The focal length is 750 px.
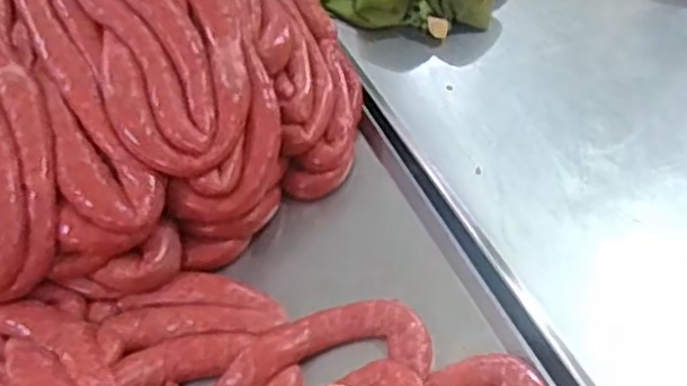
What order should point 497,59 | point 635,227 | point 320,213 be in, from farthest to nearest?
point 497,59
point 320,213
point 635,227

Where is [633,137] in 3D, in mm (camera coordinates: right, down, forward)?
(311, -60, 777)

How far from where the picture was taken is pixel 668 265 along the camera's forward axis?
2.198ft

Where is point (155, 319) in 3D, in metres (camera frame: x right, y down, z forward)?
(-0.159, 0.112, 0.685)

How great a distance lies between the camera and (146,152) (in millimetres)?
699

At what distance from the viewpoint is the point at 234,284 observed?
2.293 ft

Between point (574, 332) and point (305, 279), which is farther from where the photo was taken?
point (305, 279)

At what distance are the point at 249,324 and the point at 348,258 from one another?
0.12m

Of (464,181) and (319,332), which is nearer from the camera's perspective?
(319,332)

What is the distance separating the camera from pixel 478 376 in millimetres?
600

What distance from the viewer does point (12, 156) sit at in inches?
27.32

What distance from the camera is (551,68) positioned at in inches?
34.19

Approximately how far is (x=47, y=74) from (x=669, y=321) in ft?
1.99

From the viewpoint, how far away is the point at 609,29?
90.4 cm

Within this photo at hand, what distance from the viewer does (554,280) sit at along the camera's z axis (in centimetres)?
67.4

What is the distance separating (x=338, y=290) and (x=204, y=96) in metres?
0.21

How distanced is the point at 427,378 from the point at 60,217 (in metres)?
0.34

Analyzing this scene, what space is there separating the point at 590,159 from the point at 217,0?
40.4 cm

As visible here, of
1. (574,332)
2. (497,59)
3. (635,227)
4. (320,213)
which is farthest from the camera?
(497,59)

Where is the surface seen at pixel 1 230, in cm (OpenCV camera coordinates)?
(-27.2, 3.3, 66.7)

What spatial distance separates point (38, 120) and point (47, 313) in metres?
0.17

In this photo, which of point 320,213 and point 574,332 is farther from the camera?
point 320,213

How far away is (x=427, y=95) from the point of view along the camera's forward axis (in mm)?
855
